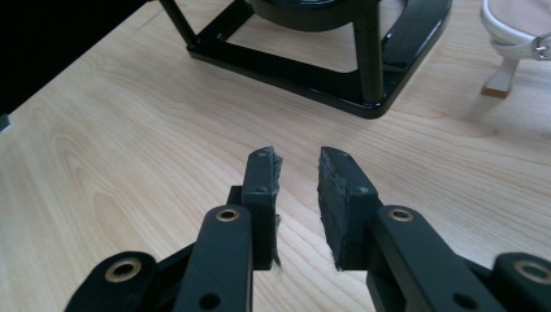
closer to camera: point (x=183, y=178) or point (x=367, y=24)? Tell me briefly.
Point (x=367, y=24), by the look of it.
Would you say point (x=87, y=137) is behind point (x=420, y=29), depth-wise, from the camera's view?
yes
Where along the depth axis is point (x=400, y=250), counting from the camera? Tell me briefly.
5.9 centimetres from the camera.
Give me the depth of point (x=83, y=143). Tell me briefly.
About 34.2 centimetres.
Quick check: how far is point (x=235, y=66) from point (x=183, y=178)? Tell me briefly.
About 13.5 centimetres, straight-line.
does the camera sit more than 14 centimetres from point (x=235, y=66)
yes
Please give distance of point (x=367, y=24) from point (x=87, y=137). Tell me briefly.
Straight line: 34.1 centimetres.
